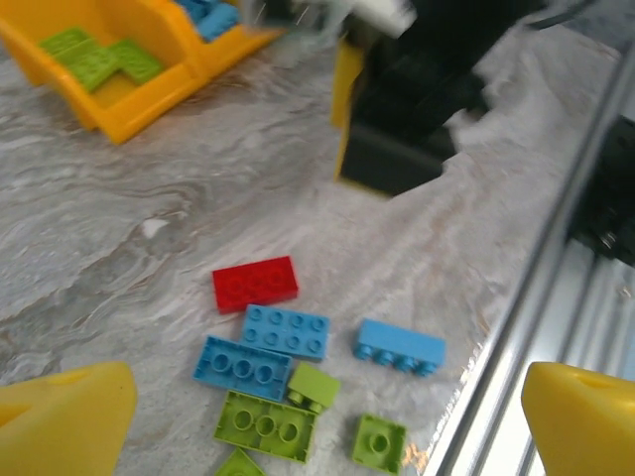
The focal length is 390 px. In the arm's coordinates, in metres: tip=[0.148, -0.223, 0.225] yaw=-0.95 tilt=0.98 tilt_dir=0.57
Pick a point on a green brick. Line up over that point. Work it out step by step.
Green brick: at (266, 426)
Where the gripper would land: (304, 437)
Offset right in the picture ~ -0.026 m
Offset up in the picture ~ 0.006 m
Picture right, in the arm's axes = (cos(yaw), sin(yaw)) = (cos(-0.95), sin(-0.95)) = (0.582, -0.813)
Picture up, in the arm's axes = (-sin(yaw), cos(yaw)) = (0.813, 0.582)
Move = offset right * picture right + offset up * picture up = -0.026 * (0.582, -0.813) + 0.006 * (0.813, 0.582) = (-0.010, 0.025) m
Goal = tip + move = (0.148, -0.223) + (-0.010, 0.025) = (0.138, -0.198) m
Distance to move = sqrt((-0.010)**2 + 0.025**2) = 0.027 m
Lined up already (within 0.02 m)? 0.027 >= 0.02, so no
